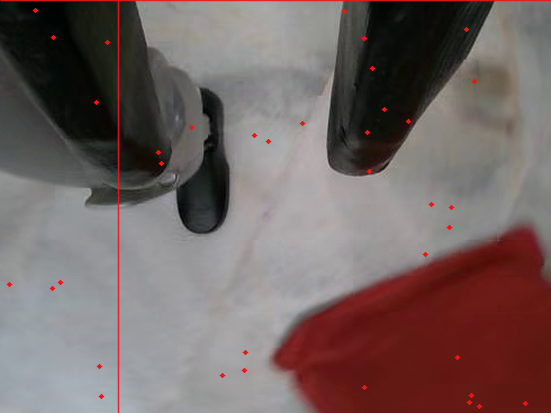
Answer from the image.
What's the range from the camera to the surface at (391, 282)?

61.2 cm

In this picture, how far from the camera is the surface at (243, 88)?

64.6 cm

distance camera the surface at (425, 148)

67.3 cm

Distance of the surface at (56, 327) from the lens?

62.3 cm

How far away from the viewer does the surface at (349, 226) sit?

66.1 cm

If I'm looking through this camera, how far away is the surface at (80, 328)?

62.6 cm

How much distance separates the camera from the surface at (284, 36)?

65.0 cm

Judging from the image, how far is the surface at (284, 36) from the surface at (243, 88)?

9.7 cm

